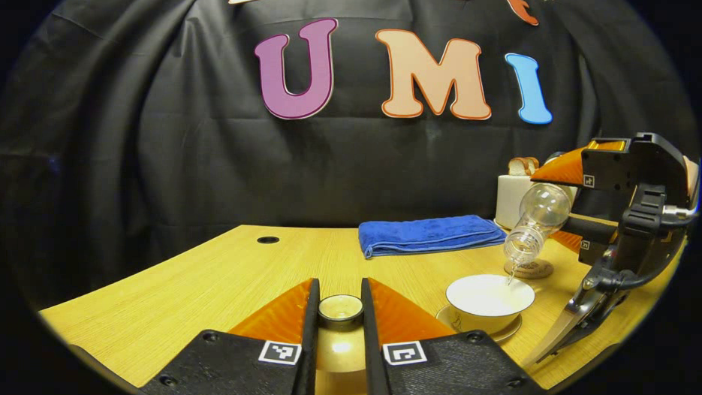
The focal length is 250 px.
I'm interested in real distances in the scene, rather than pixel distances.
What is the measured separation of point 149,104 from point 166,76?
106mm

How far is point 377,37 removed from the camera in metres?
0.539

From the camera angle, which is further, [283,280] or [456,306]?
[283,280]

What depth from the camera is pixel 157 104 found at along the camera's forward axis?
44.4 centimetres

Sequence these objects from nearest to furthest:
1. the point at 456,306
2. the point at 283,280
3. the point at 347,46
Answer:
the point at 456,306 → the point at 283,280 → the point at 347,46

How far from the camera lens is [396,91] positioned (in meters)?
0.580

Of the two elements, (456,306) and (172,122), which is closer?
(456,306)

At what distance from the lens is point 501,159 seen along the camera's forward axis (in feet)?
2.024

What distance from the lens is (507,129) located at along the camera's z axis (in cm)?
59.6

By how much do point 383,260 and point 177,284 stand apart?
0.353 metres

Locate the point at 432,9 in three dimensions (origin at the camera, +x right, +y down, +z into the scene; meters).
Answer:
(0.287, -0.695, 0.525)

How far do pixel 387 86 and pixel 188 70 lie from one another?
589 millimetres

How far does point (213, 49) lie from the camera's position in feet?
1.712

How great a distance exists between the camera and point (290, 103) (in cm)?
58.7

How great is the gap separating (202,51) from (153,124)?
0.305 metres

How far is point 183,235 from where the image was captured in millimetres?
549

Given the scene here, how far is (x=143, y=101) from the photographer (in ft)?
1.350

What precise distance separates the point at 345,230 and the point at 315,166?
0.216 metres

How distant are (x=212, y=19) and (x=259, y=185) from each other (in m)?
0.685

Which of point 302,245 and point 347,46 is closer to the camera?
point 302,245

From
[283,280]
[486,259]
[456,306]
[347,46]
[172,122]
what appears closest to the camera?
[456,306]

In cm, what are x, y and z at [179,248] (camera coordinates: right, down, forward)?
(-47.7, 17.7, 54.0)

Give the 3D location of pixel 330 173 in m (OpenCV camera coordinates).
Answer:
(-0.055, -0.075, 0.650)
